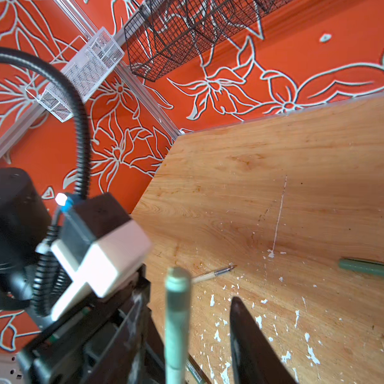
the tan pen at (215, 272) lateral offset from the gripper axis - 5.9 centimeters to the right
forward reach from fingertips to the tan pen at (215, 272) - 25.4 centimeters
